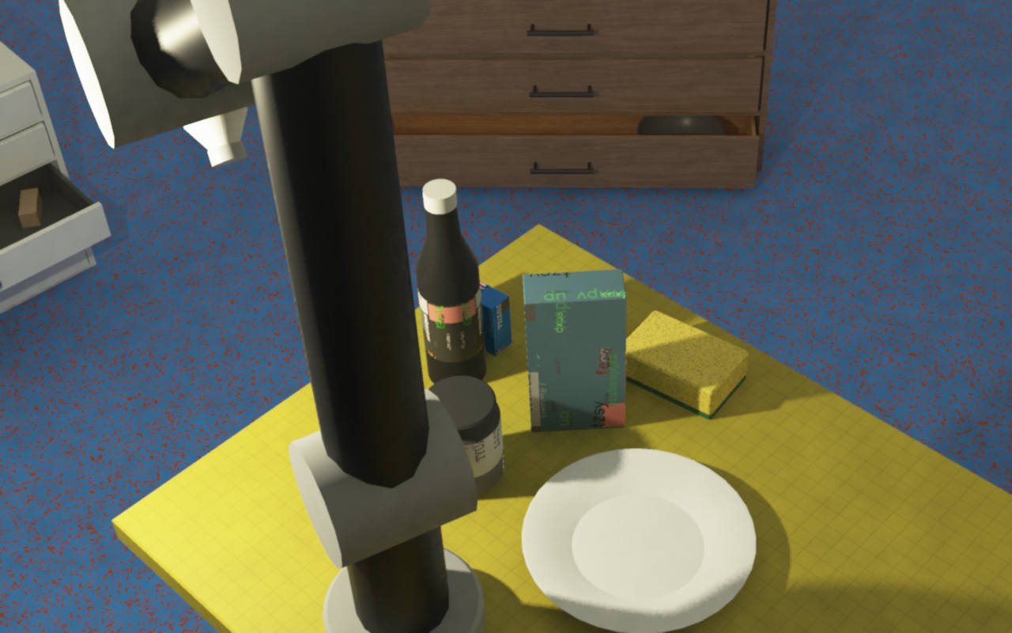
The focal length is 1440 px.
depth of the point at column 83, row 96 ~3.56 meters
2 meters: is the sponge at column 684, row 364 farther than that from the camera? No
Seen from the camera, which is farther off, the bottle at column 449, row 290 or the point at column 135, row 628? The point at column 135, row 628
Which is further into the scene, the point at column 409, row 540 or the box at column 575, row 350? The box at column 575, row 350
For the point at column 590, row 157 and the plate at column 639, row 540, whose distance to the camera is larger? The point at column 590, row 157
